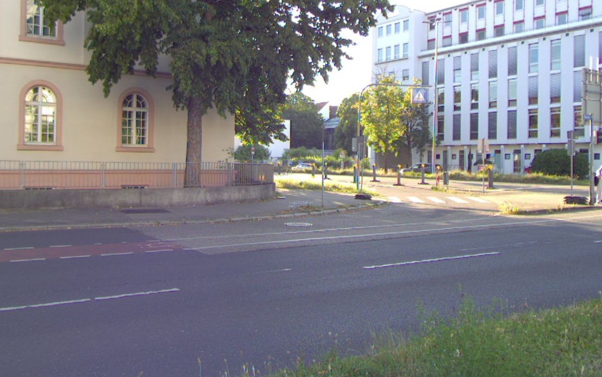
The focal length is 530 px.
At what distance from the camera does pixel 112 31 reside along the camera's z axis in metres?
14.9

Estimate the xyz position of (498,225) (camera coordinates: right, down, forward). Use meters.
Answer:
(4.68, 0.83, 13.17)

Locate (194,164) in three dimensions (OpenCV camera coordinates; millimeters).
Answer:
(-3895, -836, 18843)

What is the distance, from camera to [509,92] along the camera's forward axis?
2770 inches

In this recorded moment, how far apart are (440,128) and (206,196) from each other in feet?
189

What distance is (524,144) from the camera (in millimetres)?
64093

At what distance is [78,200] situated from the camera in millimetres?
15328

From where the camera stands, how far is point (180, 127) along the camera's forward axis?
2139 centimetres

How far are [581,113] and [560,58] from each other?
42389 mm

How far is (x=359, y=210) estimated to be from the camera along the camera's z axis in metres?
18.2

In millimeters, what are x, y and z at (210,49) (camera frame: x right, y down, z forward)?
(-2645, -3890, 14940)

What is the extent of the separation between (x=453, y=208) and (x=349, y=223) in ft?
23.3

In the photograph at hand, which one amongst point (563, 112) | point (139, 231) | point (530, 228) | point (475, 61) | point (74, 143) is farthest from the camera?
point (475, 61)

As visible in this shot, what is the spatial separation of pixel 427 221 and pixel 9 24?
50.7ft

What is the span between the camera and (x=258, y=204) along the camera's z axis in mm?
17718

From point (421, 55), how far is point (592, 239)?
65.2m

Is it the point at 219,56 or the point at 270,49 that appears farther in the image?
the point at 270,49

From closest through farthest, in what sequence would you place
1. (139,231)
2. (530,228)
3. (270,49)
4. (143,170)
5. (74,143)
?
(139,231)
(530,228)
(270,49)
(74,143)
(143,170)

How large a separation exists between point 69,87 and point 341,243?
44.9ft

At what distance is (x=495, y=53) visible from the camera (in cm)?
6489

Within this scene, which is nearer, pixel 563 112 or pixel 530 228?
pixel 530 228

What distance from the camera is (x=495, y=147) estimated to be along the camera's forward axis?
68.4 m

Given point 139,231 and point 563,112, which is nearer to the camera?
point 139,231
